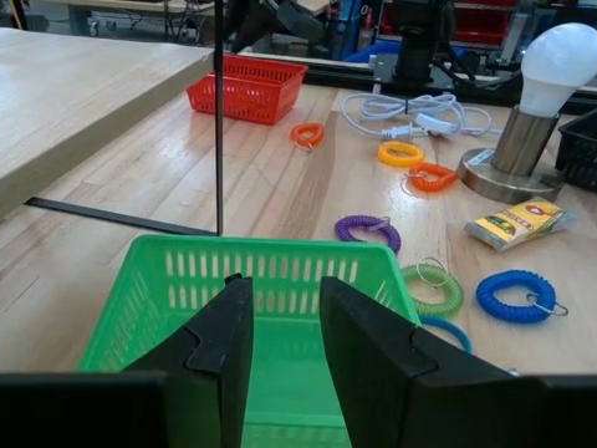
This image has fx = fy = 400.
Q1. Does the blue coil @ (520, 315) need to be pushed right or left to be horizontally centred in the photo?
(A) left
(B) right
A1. A

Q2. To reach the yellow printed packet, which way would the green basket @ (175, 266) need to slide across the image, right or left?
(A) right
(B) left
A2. A

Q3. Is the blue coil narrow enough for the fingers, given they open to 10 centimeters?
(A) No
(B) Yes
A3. B

